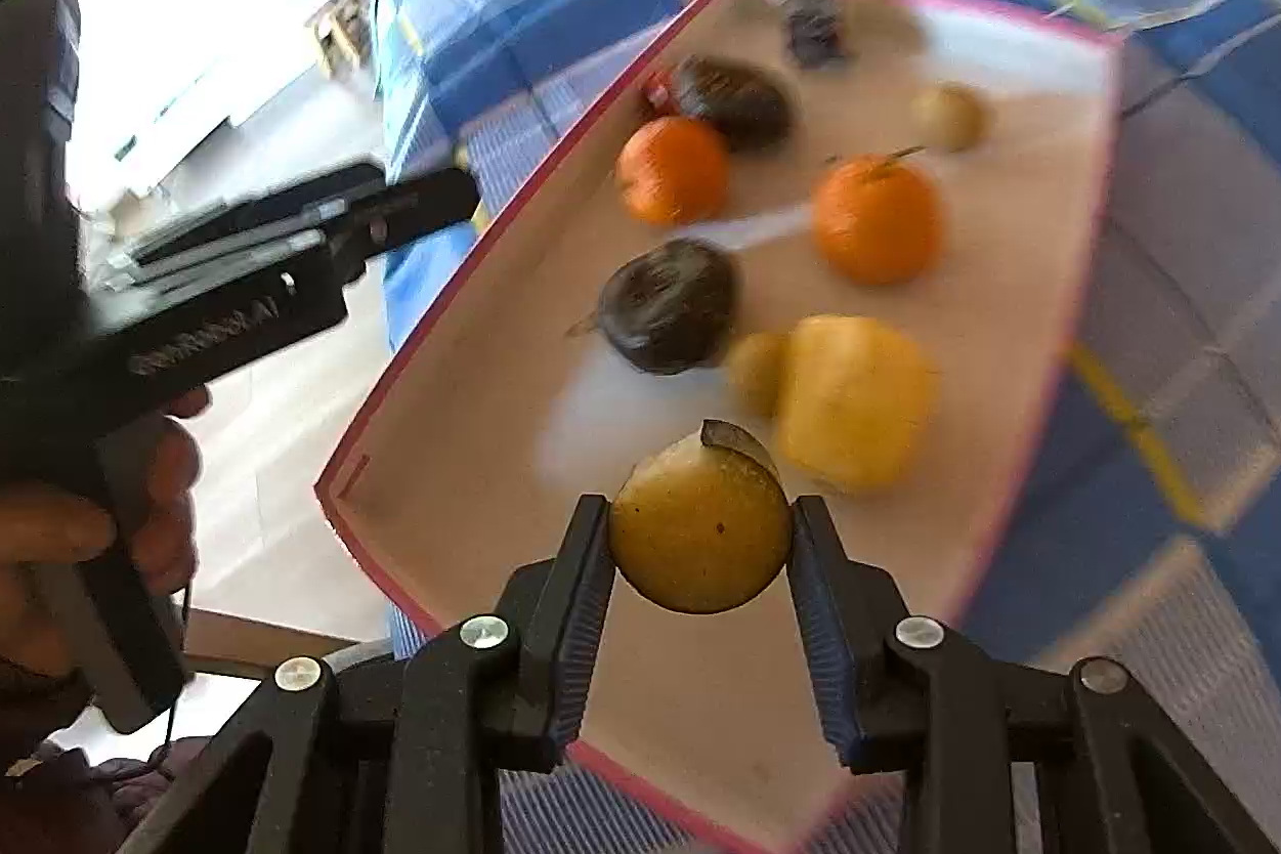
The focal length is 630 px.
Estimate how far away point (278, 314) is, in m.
0.104
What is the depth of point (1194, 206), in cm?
18.2
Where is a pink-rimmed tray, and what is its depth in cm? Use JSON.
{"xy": [468, 286], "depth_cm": 21.9}
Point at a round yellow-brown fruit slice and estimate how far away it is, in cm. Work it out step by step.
Position in the image: (700, 526)
Edges: (627, 580), (777, 477)
Size in the image = √((777 - 627)² + (580 - 477)²) = 182 px
Actual size ≈ 3.3 cm
Depth = focal length · actual size / size in the image = 630 · 3.3 / 182 = 11.4 cm
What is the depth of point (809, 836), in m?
0.103
